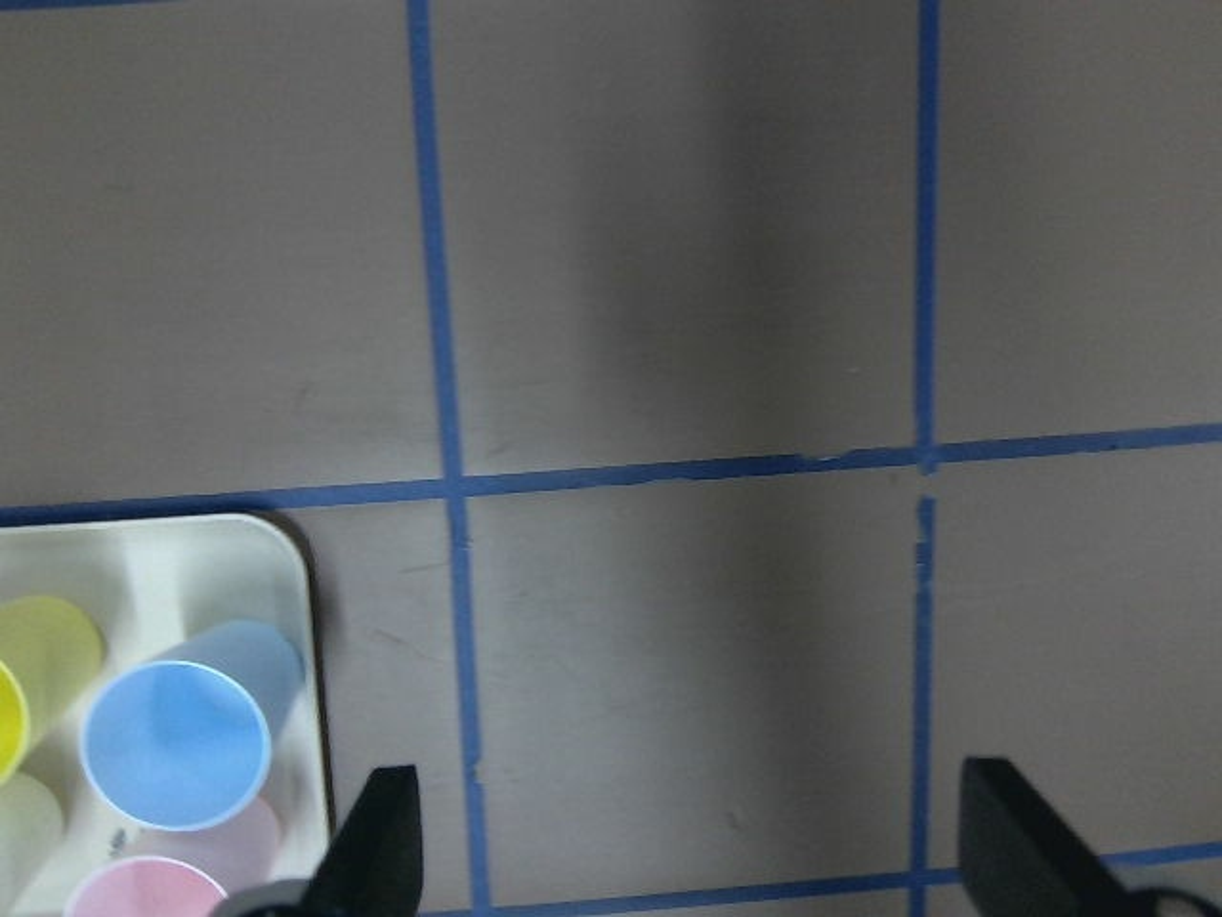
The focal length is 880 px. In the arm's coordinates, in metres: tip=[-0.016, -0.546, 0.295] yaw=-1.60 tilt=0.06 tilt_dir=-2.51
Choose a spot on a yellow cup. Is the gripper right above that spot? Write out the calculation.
Yellow cup: pixel (48, 639)
Where the gripper would land: (619, 484)
Offset right in the picture ≈ -0.272 m
Offset up in the picture ≈ -0.063 m
Picture right, in the arm's axes = (cos(yaw), sin(yaw)) = (cos(-1.60), sin(-1.60)) = (-0.029, -1.000)
Picture up, in the arm's axes = (-sin(yaw), cos(yaw)) = (1.000, -0.029)
Move = offset right × picture right + offset up × picture up = -0.272 × (-0.029, -1.000) + (-0.063) × (1.000, -0.029) = (-0.055, 0.274) m
New position = tip + move = (-0.016, -0.546) + (-0.055, 0.274) = (-0.071, -0.272) m
Distance to move = √((-0.055)² + 0.274²) = 0.279 m
Lined up (within 0.02 m)? 0.279 ≥ 0.02, so no
